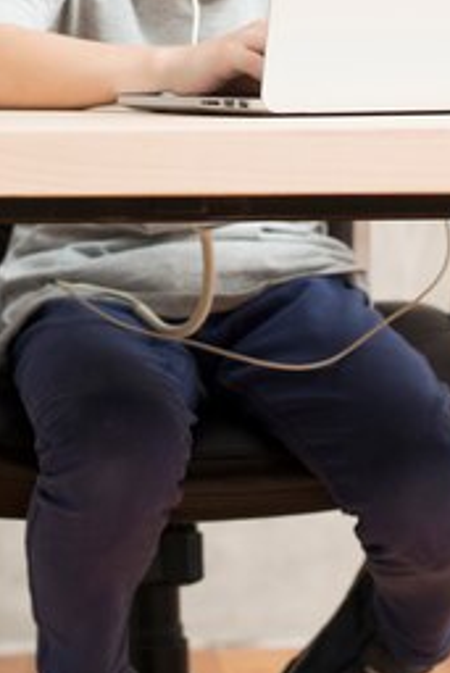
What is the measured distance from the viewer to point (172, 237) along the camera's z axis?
1.72 metres

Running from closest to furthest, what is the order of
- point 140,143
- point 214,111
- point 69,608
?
point 140,143, point 214,111, point 69,608

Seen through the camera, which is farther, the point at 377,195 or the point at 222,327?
the point at 222,327

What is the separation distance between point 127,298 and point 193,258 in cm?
6

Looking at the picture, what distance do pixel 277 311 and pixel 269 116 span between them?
52cm

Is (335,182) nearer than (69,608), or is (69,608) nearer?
(335,182)

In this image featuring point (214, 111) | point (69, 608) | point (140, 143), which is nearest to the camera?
point (140, 143)

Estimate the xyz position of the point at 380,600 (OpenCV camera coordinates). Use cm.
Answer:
(12, 20, 171)

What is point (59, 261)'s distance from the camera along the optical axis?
1713mm

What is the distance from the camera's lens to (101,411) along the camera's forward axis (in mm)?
1540

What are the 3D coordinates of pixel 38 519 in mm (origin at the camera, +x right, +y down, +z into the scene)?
(-129, 126, 1555)

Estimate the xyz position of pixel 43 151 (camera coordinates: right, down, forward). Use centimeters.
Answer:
(-8, -8, 102)

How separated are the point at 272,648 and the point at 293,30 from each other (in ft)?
5.19

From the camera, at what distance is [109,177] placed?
1029 mm

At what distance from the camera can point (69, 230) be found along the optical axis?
176 cm

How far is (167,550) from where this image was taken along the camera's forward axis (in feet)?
5.90

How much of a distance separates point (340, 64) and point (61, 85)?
28 centimetres

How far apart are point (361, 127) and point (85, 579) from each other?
0.58m

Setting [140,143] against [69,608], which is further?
[69,608]

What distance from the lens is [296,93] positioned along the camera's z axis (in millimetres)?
1190

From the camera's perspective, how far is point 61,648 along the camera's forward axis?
1.57 m

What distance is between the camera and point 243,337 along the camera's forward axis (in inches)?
66.6

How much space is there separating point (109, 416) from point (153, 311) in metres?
0.17
